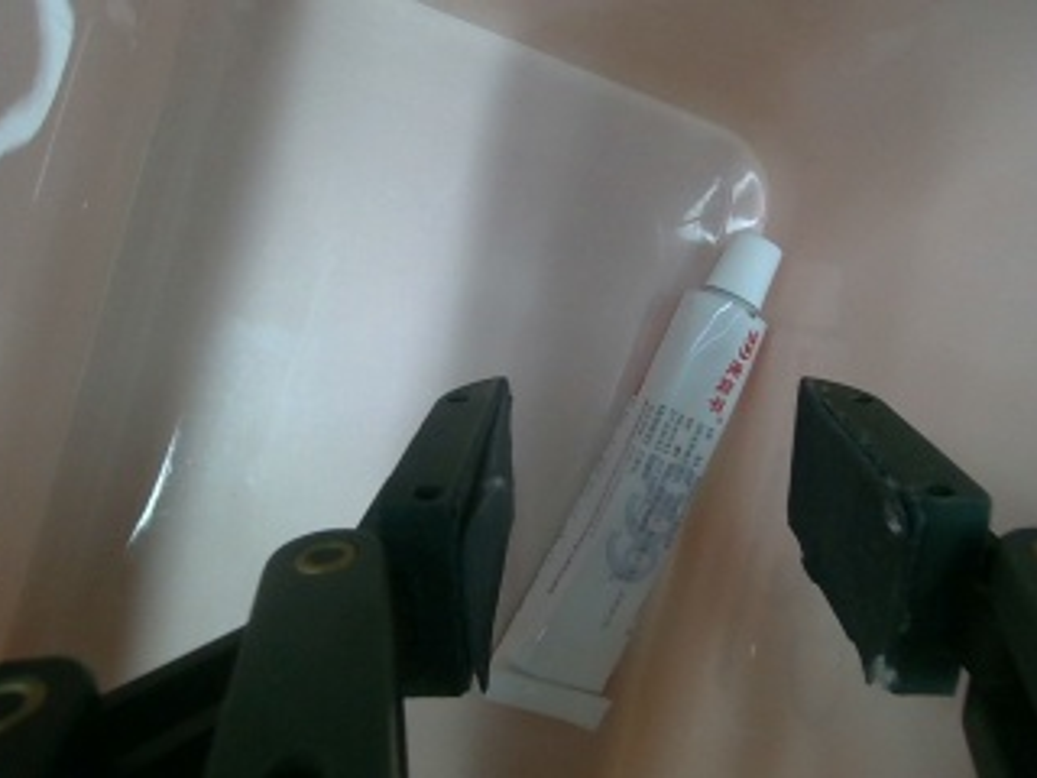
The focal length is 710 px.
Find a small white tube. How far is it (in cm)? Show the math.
Position in the image: (565, 640)
Edge pixels: (539, 712), (742, 235)
Size in the image = √((742 - 539)² + (712 - 235)²) = 518 px
Real size ≈ 13.2 cm
Distance = focal length × real size / size in the image = 710 × 13.2 / 518 = 18.1 cm
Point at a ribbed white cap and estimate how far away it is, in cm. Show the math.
Position in the image: (746, 267)
Edge pixels: (724, 254), (770, 277)
Size in the image = √((770 - 724)² + (277 - 254)²) = 51 px
Real size ≈ 1.3 cm
Distance = focal length × real size / size in the image = 710 × 1.3 / 51 = 18.1 cm
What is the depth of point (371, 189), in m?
0.164
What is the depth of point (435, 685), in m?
0.074
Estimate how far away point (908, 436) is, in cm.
8.3
